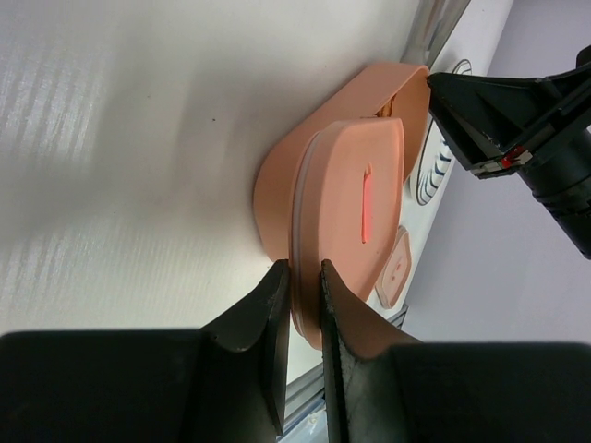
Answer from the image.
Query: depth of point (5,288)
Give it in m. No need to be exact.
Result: 0.12 m
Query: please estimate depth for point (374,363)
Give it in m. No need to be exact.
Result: 0.04 m
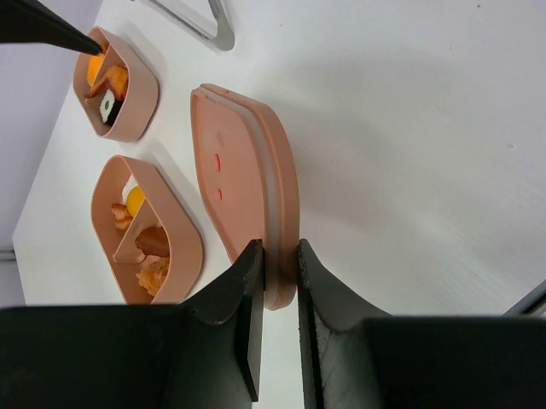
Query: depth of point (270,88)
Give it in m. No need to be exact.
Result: 0.30 m
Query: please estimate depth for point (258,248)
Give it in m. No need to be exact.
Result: 0.13 m
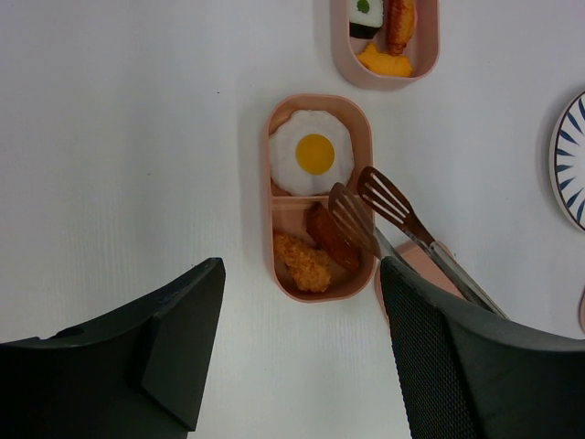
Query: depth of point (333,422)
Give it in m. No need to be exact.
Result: 0.37 m
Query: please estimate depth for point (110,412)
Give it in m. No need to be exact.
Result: 0.07 m
